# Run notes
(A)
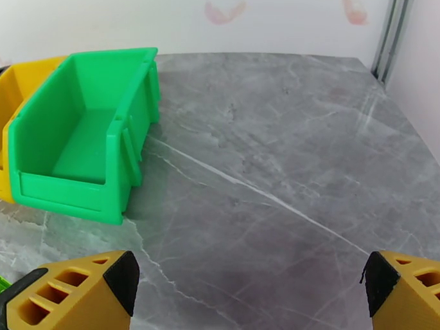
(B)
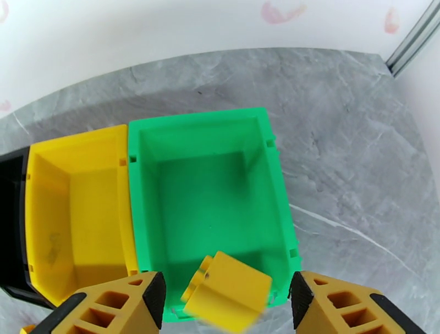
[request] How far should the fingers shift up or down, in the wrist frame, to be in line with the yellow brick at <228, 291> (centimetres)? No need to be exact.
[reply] down: 3
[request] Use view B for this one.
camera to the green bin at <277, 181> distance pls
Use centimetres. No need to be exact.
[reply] 18
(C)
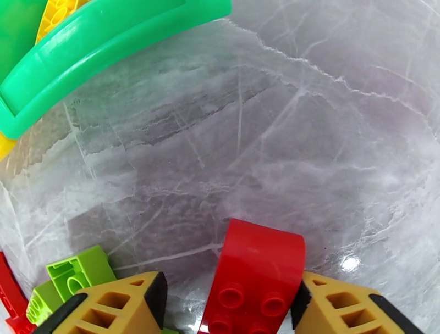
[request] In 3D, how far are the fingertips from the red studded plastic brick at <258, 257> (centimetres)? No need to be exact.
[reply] 3
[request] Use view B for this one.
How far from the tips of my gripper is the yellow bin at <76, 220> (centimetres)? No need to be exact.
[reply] 22
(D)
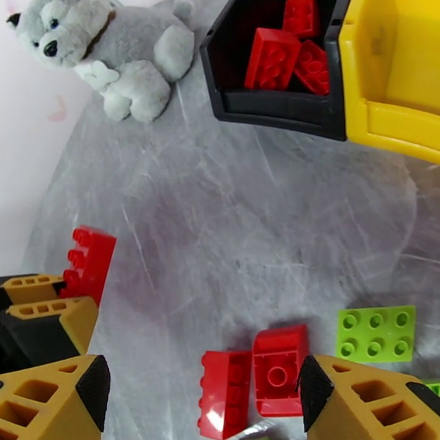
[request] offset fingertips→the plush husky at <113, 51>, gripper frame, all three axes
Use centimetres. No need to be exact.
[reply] left: 10, up: 11 and forward: 29
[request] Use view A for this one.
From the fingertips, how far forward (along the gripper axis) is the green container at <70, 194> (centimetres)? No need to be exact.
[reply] 7
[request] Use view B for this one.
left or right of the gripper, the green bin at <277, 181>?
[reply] right
